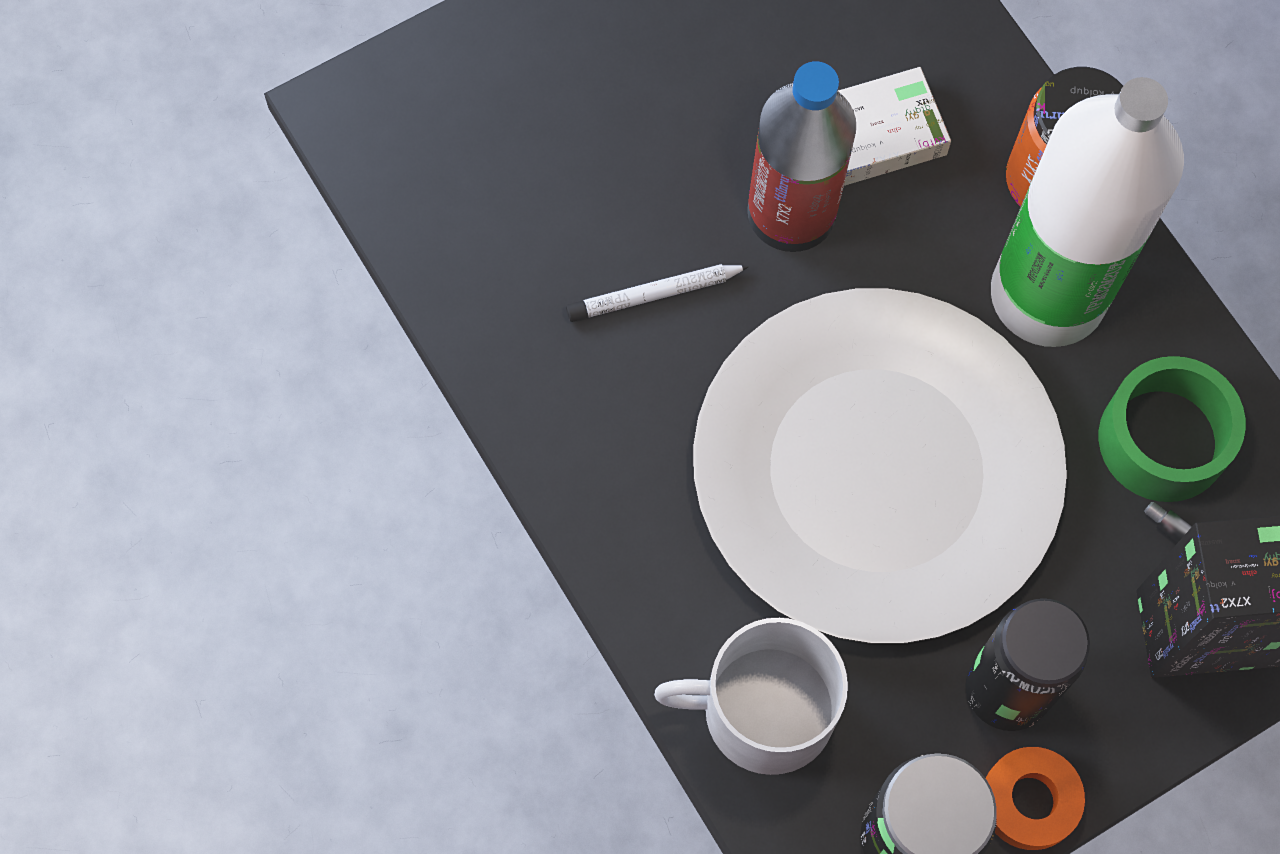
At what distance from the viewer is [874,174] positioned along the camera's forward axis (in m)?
1.700

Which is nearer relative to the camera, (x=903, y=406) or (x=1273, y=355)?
(x=903, y=406)

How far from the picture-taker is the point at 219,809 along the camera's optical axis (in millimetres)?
2398

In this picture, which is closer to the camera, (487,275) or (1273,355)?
(487,275)

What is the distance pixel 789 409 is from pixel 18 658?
1161 mm

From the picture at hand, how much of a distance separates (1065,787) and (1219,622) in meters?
0.179

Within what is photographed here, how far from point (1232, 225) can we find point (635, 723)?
36.28 inches

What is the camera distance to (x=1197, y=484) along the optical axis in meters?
1.589

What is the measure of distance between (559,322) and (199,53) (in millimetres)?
1192

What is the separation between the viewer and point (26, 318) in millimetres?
2578

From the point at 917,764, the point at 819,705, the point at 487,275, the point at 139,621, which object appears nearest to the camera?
the point at 917,764

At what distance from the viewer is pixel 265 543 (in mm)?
2495

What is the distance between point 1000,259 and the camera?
5.375ft

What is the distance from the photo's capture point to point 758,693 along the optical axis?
1.569 meters

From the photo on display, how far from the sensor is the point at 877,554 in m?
1.603

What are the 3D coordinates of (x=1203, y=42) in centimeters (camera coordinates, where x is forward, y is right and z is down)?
(271.8, 68.4, -46.7)

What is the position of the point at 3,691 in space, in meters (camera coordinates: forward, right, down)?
(2.436, -0.692, 0.288)
